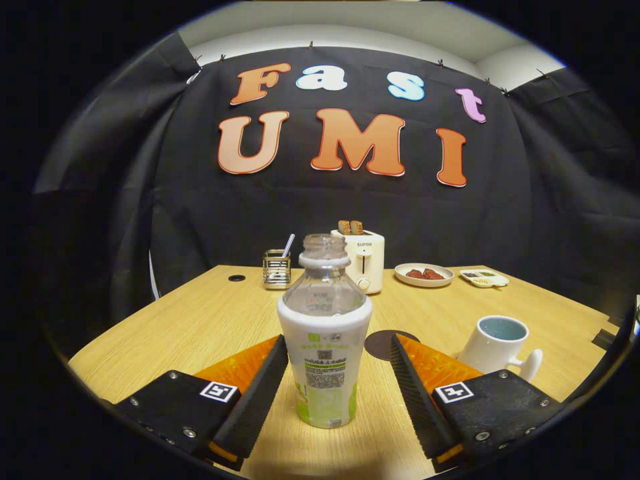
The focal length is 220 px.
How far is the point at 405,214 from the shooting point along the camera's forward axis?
758mm

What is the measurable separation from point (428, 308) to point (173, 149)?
1.139m

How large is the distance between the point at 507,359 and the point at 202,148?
3.593ft

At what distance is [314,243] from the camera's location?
12.4 cm

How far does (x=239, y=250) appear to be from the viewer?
0.806 m

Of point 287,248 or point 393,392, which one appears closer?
point 393,392

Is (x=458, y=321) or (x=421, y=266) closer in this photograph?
(x=458, y=321)

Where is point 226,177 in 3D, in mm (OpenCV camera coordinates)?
(-365, -275, 758)

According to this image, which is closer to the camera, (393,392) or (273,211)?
(393,392)

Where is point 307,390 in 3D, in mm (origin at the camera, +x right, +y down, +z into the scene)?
(-13, 122, 120)

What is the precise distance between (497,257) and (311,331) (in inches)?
43.64

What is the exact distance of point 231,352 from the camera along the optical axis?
9.82 inches

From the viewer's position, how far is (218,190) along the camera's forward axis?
768 mm

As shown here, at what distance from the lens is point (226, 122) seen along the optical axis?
726 mm

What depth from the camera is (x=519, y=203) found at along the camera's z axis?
0.747 metres

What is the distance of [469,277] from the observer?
1.794 feet

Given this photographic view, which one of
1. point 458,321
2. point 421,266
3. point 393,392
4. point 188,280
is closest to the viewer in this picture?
point 393,392

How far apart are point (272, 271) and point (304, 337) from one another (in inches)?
17.95

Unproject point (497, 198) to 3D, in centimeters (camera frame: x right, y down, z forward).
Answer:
(81.8, -23.9, 75.8)

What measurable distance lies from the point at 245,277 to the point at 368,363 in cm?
46.9

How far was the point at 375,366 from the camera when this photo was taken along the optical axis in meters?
0.228

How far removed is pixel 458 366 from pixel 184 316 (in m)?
0.429

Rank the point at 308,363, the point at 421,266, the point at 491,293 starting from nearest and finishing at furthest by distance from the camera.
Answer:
the point at 308,363
the point at 491,293
the point at 421,266
